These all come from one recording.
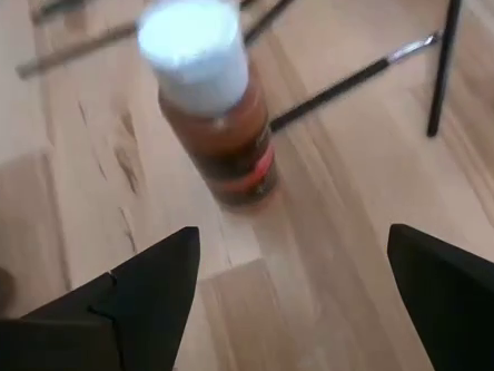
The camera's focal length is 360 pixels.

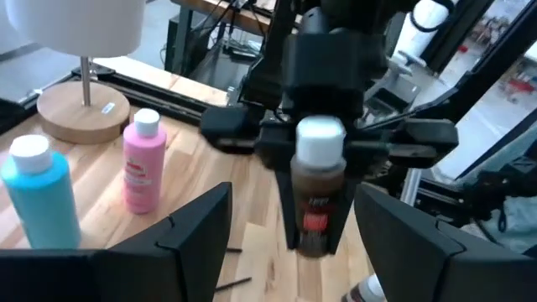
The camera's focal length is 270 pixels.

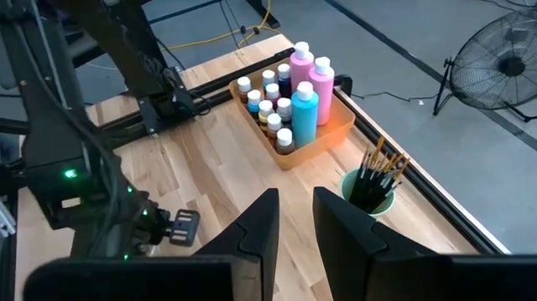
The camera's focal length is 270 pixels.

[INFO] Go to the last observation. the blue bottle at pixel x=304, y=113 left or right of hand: right
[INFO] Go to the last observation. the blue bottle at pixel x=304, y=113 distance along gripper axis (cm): 39.2
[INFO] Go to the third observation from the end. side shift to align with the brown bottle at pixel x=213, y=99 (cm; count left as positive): 2.5
